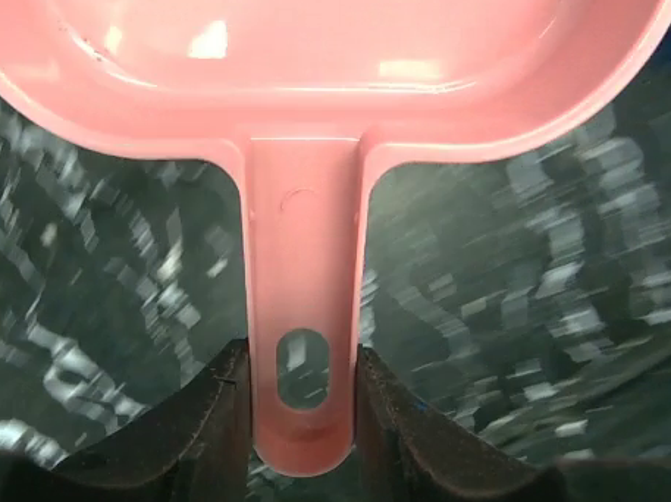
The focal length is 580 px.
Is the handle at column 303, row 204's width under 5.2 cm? Yes.
